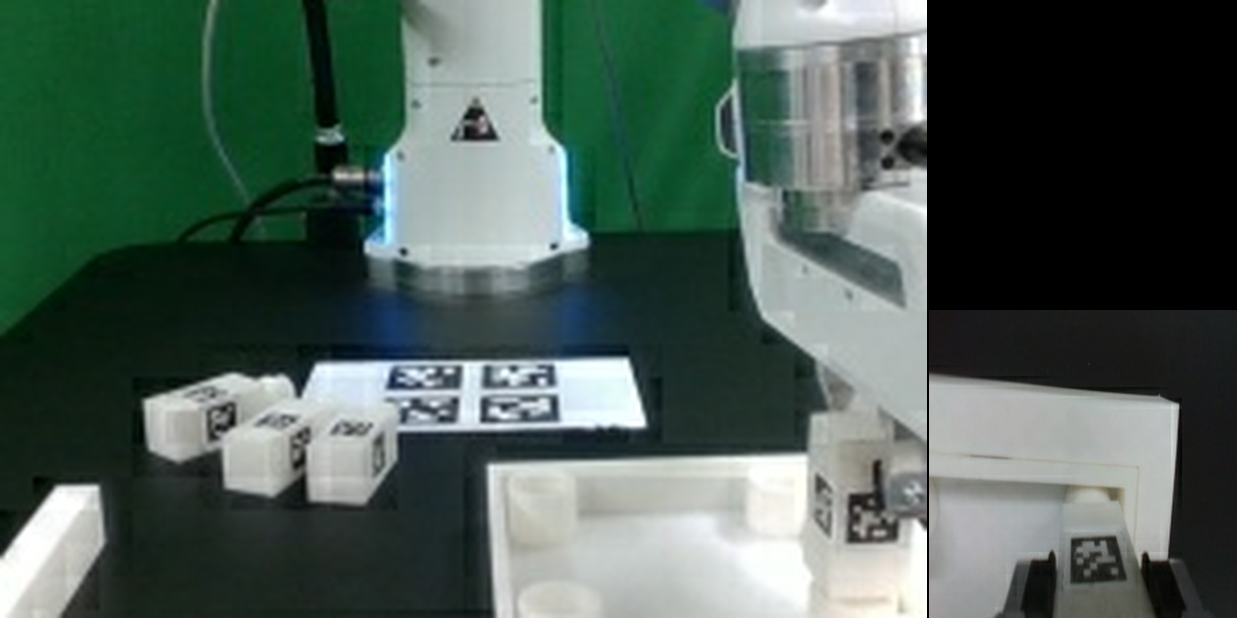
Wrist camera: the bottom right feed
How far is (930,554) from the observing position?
15.0 centimetres

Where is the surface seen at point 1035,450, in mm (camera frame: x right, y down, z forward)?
(-27, -3, 116)

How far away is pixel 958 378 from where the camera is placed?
0.404 ft

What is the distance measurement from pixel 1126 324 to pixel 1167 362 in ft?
0.101

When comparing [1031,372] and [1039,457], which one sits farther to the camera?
[1031,372]

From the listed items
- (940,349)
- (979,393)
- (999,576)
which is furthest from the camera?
(999,576)

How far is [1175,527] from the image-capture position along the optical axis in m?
0.158

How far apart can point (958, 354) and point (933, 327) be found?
0.017 m

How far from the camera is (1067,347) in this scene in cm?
13.7

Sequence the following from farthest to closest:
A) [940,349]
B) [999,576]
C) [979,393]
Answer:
[999,576] → [940,349] → [979,393]

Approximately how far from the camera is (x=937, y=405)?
0.109 metres

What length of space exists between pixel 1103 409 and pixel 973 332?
0.276ft

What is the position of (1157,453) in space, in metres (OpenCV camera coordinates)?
(0.040, -0.002, 0.119)

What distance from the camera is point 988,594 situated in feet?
0.512

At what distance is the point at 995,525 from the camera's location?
14.9 cm

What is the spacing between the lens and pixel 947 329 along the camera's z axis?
0.131m

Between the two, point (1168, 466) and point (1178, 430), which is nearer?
point (1168, 466)

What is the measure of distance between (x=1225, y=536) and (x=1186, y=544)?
2.9cm

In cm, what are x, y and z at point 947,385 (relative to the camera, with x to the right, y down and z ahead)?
(-6.9, -2.1, 10.8)

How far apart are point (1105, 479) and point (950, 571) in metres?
0.117

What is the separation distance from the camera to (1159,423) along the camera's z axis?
11.7 centimetres

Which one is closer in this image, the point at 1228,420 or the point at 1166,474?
the point at 1166,474

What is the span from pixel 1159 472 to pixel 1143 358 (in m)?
0.046
